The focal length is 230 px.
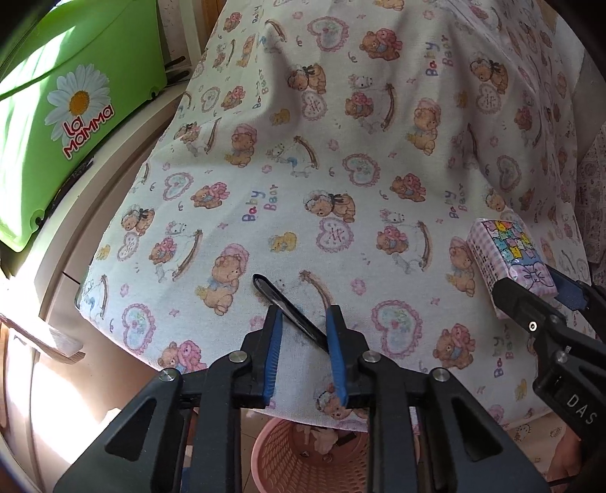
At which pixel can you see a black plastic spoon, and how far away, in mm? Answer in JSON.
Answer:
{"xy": [282, 301], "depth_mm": 131}

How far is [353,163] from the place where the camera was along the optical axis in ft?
0.626

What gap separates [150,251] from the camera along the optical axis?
6.01 inches

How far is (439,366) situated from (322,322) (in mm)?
78

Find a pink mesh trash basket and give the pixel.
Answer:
(299,455)

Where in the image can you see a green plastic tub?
(57,106)

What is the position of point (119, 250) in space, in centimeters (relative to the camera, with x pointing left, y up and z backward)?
(15.6, 0.2, -15.4)

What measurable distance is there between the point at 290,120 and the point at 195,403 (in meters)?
0.212

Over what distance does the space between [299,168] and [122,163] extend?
0.245 meters

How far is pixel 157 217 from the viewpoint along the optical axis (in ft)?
0.557

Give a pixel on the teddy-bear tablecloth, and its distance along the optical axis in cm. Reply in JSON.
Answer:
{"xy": [341, 170], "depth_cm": 18.9}

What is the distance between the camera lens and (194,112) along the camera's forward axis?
0.726 feet

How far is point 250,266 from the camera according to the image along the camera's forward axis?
146 mm

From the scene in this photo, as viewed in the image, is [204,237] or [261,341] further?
[204,237]

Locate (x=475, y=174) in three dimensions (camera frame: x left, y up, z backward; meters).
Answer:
(-0.155, 0.070, -0.155)

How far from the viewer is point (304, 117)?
0.184 m

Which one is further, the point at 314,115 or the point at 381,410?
the point at 314,115

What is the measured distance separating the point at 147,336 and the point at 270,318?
0.290 ft

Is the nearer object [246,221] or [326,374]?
[326,374]

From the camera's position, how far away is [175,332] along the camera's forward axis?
4.83 inches

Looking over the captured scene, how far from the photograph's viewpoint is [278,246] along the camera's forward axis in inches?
6.02
